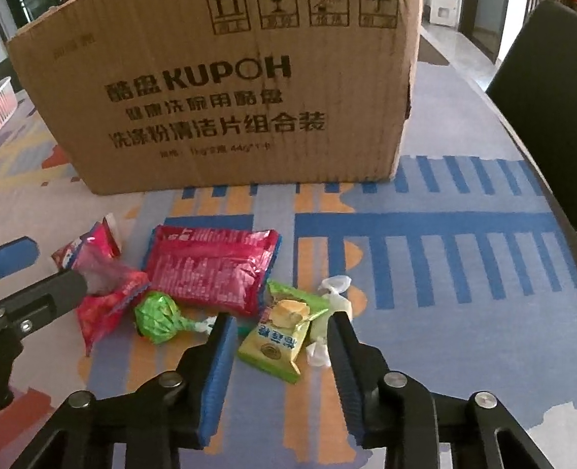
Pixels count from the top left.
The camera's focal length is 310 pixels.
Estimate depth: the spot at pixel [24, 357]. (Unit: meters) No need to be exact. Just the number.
0.14

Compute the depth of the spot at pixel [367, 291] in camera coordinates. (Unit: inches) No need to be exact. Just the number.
6

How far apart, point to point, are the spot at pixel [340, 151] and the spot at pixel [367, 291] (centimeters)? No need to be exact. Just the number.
8

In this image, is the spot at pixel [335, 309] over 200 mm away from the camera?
no

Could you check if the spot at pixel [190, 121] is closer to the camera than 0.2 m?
yes

